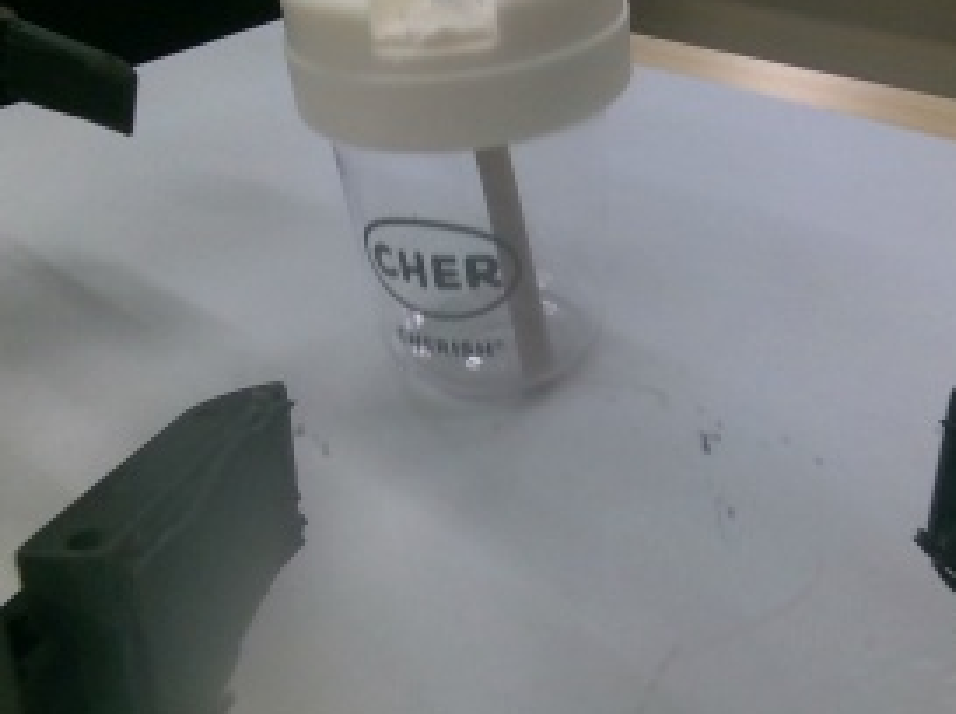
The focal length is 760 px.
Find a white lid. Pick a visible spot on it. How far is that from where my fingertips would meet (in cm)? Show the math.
Where the fingertips would meet: at (605, 414), depth: about 11.2 cm
White lid: at (456, 47), depth: about 15.0 cm
Ahead = object depth - fingertip depth = 15.0 - 11.2 = 3.8 cm
Right of the fingertips: about -2.6 cm
Down from the fingertips: about -7.0 cm
Straight-line distance = sqrt(ahead^2 + right^2 + down^2) = sqrt(3.8^2 + (-2.6)^2 + (-7.0)^2) = 8.4 cm
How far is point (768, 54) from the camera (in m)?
1.459
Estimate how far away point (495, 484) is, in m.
0.201
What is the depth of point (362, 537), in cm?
19.2
